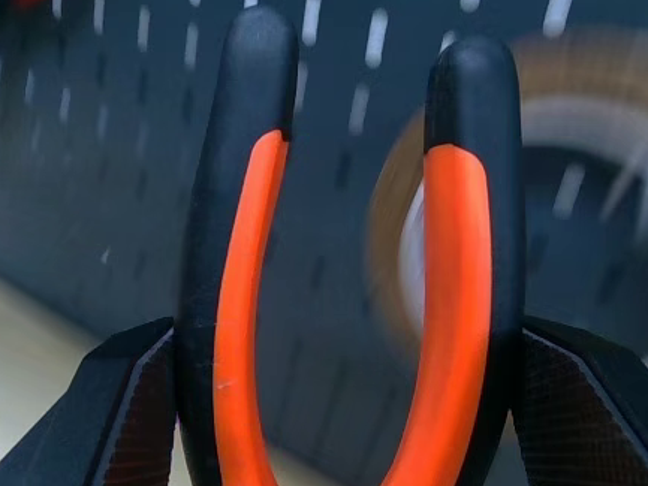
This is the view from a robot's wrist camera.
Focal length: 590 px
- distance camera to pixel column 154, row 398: 78 millimeters
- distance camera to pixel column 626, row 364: 76 millimeters
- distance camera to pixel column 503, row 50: 97 millimeters
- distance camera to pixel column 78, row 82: 212 millimeters
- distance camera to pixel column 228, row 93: 92 millimeters
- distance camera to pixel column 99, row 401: 68 millimeters
